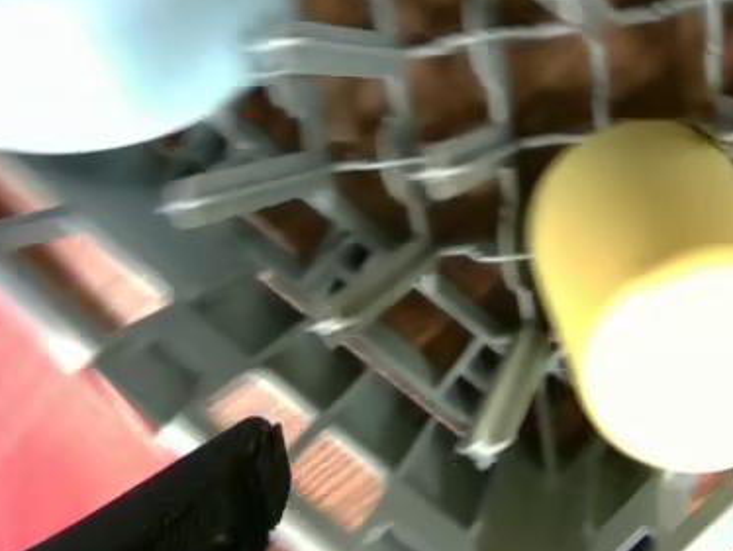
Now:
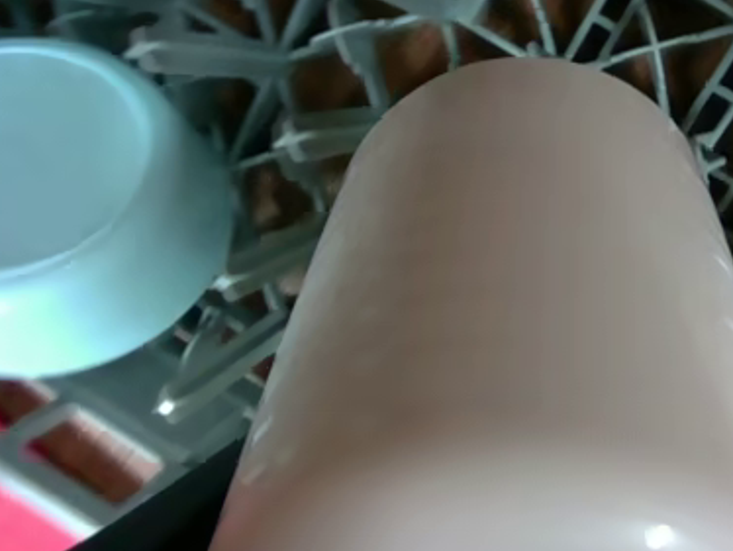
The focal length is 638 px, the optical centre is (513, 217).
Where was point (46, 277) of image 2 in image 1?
out of view
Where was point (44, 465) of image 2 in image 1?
[29, 268]
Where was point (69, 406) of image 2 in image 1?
[67, 217]
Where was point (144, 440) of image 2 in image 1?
[149, 270]
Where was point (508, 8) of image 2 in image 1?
out of view
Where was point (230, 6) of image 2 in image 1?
out of view
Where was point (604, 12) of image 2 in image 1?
out of view
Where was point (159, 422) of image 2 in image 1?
[169, 257]
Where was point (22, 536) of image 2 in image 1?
[8, 389]
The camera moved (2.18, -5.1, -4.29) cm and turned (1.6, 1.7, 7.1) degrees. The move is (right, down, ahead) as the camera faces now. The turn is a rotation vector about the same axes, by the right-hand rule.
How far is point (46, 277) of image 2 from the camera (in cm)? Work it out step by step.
In image 1: out of view, so can't triangulate
Depth: about 18.3 cm
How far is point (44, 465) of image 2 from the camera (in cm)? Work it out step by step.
In image 1: (29, 268)
Lens distortion: small
Corrected for the turn = (29, 268) rotated by (-1.6, -1.7, -7.1) degrees = (8, 350)
Disparity in y = 350 - 465 = -115 px
Pixels from centre = 350 - 217 = 133 px
Depth = (focal length * move down - pixels from centre * move ahead) / disparity = (638 * (-5.1) - 133 * (-4.29)) / (-115) = (-3253.8 - (-570.57)) / (-115) = -2683.23 / (-115) = 23.3 cm
